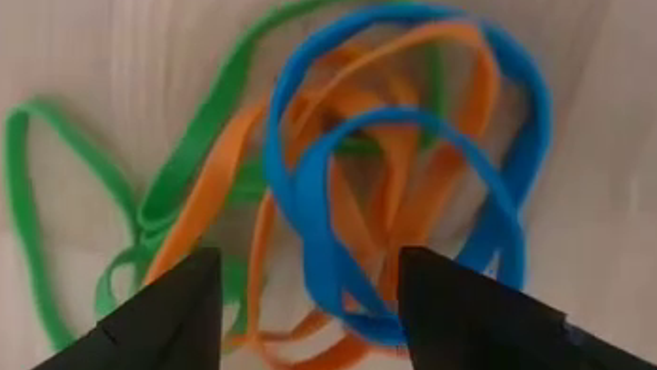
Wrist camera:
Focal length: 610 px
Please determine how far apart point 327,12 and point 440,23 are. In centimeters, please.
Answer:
Roughly 2.2 cm
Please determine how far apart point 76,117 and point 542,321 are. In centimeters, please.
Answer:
Roughly 10.0 cm
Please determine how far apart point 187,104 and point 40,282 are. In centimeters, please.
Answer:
Roughly 5.9 cm
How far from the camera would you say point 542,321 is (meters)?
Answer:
Roughly 0.079 m
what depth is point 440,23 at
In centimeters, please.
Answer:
Roughly 10.8 cm
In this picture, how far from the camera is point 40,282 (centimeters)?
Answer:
Roughly 14.0 cm
